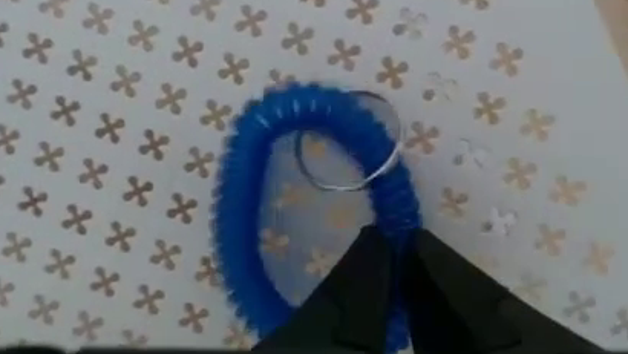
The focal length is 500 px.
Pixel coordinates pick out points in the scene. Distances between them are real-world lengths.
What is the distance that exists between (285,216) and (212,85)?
33 millimetres

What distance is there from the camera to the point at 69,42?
0.113 metres

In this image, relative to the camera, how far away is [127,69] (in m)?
0.112

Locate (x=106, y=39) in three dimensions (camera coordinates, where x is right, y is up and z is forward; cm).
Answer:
(-4.5, 3.0, 11.3)

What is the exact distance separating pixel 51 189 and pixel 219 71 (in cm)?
4.5

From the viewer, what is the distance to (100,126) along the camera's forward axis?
0.370ft

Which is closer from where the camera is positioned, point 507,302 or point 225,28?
point 507,302

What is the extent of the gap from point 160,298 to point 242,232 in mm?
24

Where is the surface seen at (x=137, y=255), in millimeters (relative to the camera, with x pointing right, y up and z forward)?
(-38, -17, 112)

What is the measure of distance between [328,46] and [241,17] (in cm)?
2.0

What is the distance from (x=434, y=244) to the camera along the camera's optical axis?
3.70 inches

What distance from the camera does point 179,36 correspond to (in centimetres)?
11.1

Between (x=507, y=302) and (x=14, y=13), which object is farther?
(x=14, y=13)

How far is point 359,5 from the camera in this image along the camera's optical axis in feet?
0.353

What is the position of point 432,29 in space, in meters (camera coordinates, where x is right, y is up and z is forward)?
(0.026, 0.032, 0.106)

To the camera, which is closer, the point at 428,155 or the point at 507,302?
the point at 507,302

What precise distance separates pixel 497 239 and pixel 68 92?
0.099 metres

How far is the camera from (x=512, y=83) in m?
0.105

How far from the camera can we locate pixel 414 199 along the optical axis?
10.4cm

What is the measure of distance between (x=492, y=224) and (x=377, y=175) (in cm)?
2.7

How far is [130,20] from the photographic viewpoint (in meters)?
0.112
